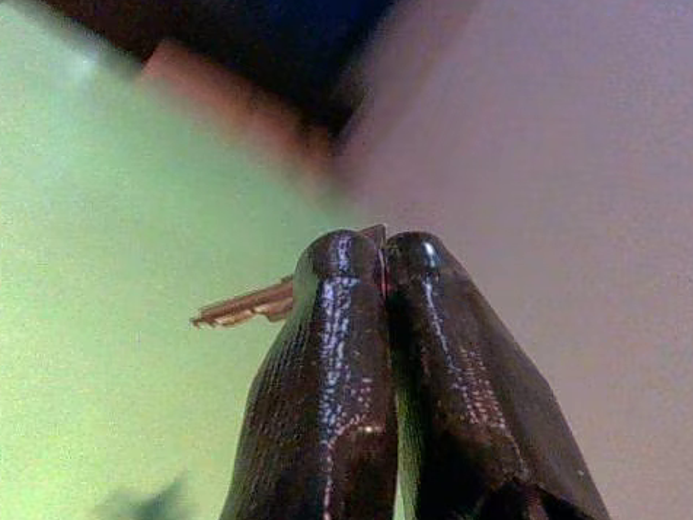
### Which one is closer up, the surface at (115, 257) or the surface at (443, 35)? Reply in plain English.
Should be the surface at (115, 257).

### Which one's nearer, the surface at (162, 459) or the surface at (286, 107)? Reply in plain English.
Looks like the surface at (162, 459).

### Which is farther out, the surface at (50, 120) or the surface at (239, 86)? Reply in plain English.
The surface at (239, 86), by depth.

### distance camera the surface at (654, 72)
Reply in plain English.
Roughly 478 mm from the viewpoint.

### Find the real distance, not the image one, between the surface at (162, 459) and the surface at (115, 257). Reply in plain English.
roughly 128 mm

